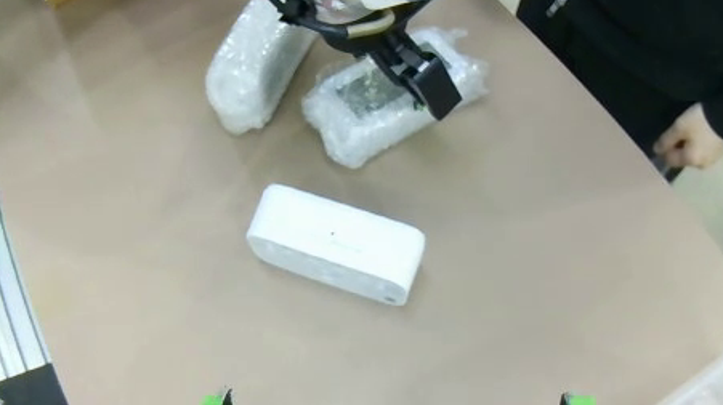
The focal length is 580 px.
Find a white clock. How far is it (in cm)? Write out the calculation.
Position in the image: (337, 244)
Edge pixels: (252, 216), (418, 272)
Span in the image = sqrt((418 - 252)^2 + (272 - 216)^2) = 175 px
True span ≈ 13.4 cm
Depth = focal length * true span / span in the image = 580 * 13.4 / 175 = 44.4 cm
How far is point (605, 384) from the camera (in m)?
0.461
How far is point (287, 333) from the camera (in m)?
0.478
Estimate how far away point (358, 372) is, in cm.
46.6
